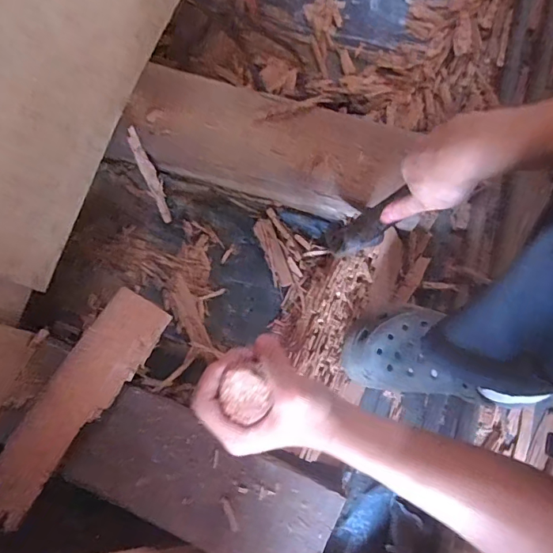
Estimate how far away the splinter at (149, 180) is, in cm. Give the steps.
Opposite edges: (128, 127), (171, 220)
Real size ≈ 13.1 cm
Size in pixels = √((171 - 128)² + (220 - 127)²) = 102 px
Focal length ≈ 470 px
Distance = focal length · real size / size in pixels = 470 · 13.1 / 102 = 60.4 cm
